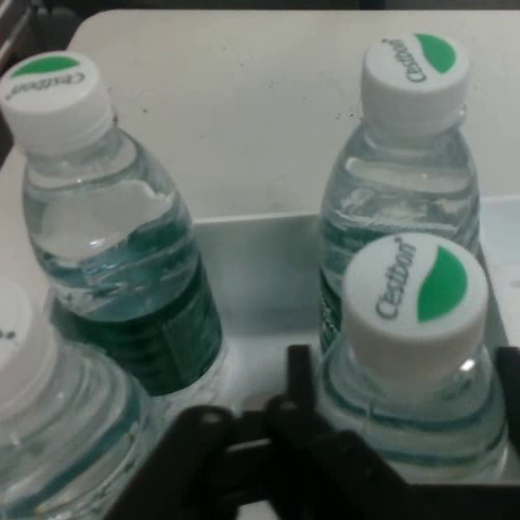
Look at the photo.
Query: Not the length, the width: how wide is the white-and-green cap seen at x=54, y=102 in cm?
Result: In reality, the white-and-green cap seen at x=54, y=102 is 3.1 cm wide.
